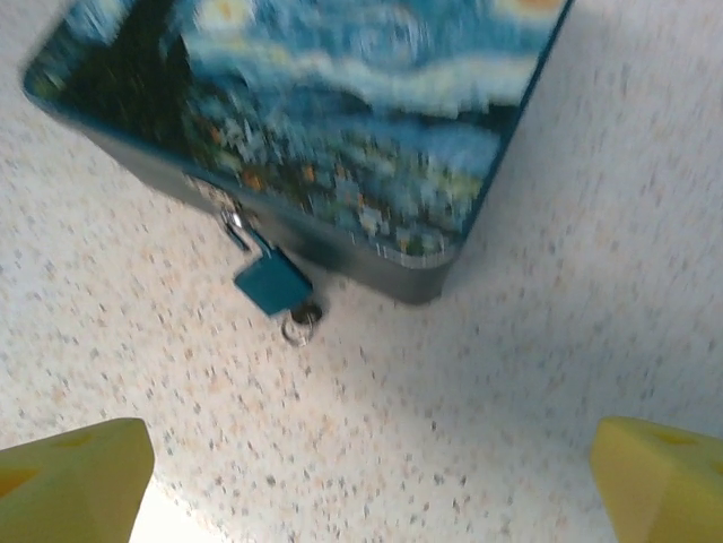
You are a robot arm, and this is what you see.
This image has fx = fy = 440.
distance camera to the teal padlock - 19 centimetres
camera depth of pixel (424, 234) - 13 centimetres
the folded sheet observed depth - folded sheet not visible
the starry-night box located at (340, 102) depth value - 15 centimetres
